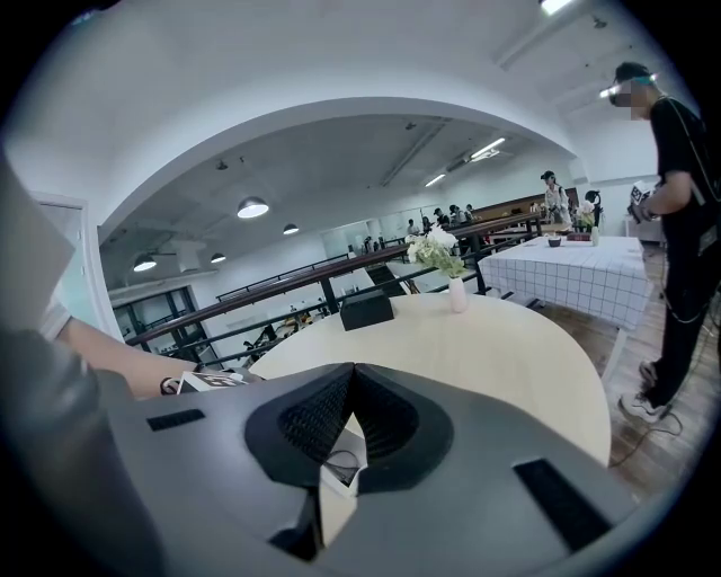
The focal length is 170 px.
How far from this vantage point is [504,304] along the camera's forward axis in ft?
1.559

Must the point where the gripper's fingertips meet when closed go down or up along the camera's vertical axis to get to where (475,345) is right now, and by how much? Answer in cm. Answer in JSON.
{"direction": "down", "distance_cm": 10.5}

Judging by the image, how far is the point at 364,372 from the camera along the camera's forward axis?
0.092 m

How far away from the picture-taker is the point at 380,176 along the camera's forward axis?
4.701 meters

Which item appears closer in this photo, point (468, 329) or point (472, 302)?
point (468, 329)

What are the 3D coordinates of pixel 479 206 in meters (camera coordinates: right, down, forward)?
(3.661, -2.315, 4.258)

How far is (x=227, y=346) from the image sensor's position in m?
4.453

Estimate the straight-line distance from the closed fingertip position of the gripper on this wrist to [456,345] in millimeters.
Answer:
408

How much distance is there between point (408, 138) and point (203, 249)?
6.445 metres

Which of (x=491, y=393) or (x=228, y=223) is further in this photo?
(x=228, y=223)

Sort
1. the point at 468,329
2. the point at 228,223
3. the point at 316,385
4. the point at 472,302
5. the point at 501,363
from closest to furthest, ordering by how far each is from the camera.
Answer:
the point at 316,385 → the point at 501,363 → the point at 468,329 → the point at 472,302 → the point at 228,223

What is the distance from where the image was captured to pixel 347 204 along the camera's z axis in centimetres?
481.1

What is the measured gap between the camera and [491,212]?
4021mm

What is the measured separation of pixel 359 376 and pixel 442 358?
14.52 inches

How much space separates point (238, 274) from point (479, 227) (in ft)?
19.241

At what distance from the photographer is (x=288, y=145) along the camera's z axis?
2.538m

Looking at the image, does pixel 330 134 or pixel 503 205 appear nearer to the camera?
pixel 330 134

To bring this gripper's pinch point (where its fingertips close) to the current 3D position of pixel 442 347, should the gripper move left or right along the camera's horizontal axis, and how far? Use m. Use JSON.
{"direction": "right", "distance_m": 0.230}

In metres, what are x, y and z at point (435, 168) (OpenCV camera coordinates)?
(2.445, -3.638, 4.524)

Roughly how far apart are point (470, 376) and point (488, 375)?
3.8 cm

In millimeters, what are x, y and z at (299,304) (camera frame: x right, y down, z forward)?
(-1823, 664, 5083)

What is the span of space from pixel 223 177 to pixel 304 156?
1704 millimetres

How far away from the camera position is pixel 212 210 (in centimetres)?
331.7

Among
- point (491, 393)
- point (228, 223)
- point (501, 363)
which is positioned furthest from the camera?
point (228, 223)

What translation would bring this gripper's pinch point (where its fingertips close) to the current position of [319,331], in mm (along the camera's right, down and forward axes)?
(-158, 154, 595)

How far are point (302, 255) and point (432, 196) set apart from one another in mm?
4714

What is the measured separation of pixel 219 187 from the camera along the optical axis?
8.925 ft
